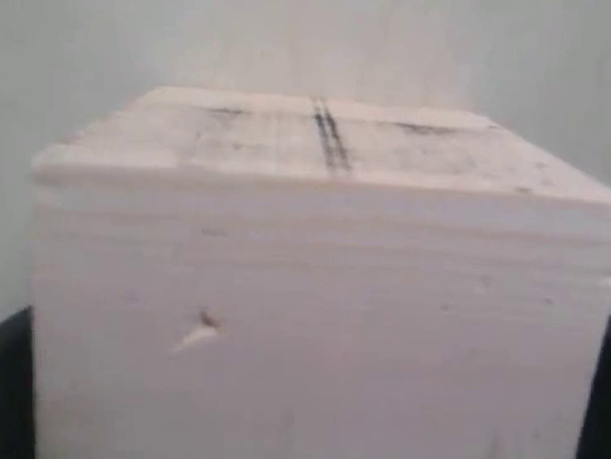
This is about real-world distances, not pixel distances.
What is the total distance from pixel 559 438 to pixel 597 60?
100 millimetres

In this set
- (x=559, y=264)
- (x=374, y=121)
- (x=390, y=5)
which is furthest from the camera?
(x=390, y=5)

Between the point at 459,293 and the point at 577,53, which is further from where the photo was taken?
the point at 577,53

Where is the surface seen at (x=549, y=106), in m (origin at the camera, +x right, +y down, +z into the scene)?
(0.063, -0.032, 0.156)

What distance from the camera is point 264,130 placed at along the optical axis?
107 millimetres

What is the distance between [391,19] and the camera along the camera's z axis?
0.487 feet

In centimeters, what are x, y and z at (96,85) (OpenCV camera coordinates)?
(-5.2, -3.6, 15.4)

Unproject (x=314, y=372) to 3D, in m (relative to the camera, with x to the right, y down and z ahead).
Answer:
(0.001, 0.020, 0.090)

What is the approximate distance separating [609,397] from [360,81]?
0.299ft

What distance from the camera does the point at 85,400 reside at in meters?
0.091

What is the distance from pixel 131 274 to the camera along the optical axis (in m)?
0.085

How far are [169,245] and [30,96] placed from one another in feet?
0.309

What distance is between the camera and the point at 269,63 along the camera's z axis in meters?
0.152

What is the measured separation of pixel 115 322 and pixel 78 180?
0.020m

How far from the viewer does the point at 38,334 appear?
0.284ft

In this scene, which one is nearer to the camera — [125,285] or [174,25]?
[125,285]

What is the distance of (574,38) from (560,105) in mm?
17

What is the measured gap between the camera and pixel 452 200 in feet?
0.268

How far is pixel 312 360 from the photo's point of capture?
0.292 feet

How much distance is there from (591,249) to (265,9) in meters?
0.098

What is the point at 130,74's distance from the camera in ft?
0.501

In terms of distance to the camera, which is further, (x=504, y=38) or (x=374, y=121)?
(x=504, y=38)

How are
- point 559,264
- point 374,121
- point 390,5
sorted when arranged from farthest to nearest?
1. point 390,5
2. point 374,121
3. point 559,264
